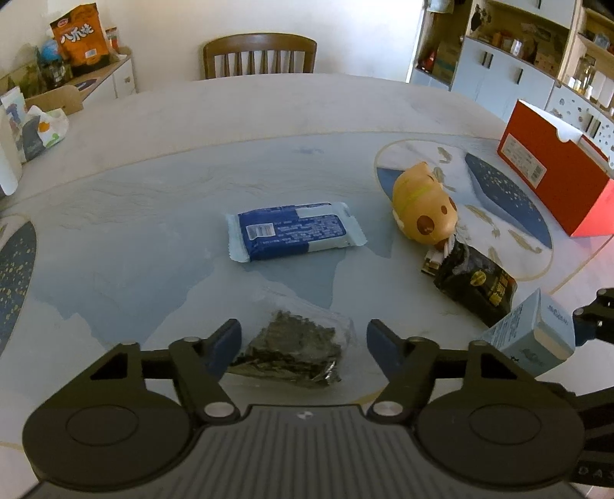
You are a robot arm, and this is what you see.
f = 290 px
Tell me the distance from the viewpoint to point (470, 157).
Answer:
That's 0.367 m.
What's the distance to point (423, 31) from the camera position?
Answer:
It's roughly 2.237 m from the lens.
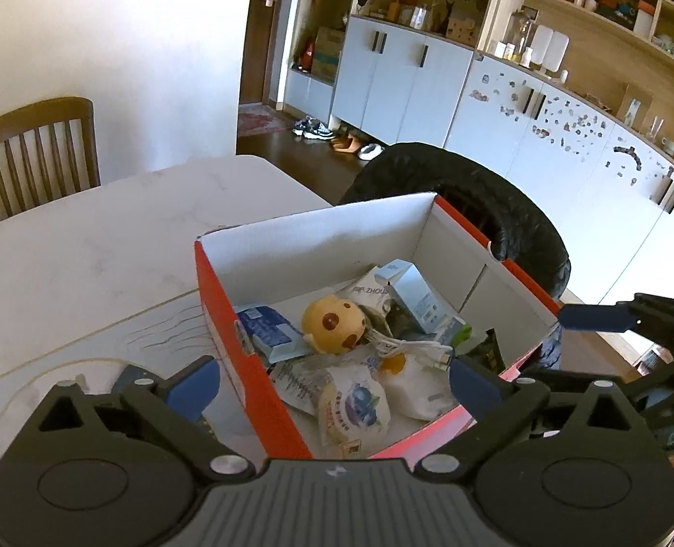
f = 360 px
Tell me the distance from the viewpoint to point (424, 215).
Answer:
That's 0.426 m.
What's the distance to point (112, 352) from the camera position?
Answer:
It's roughly 0.301 m from the lens.
